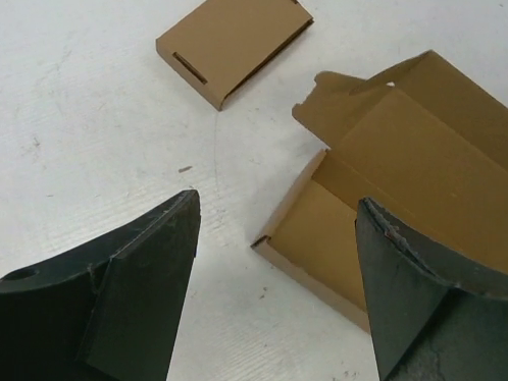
Input: Is the gripper going to be short of the box at (245,24) even after moving 60 centimetres in the direction it points? Write 1 for yes and 0 for no.
Output: 0
Input: How far is the box at (245,24) displaced sideways from the gripper fingers? Answer in cm. Digits only. Count right as positive.
Output: -4.1
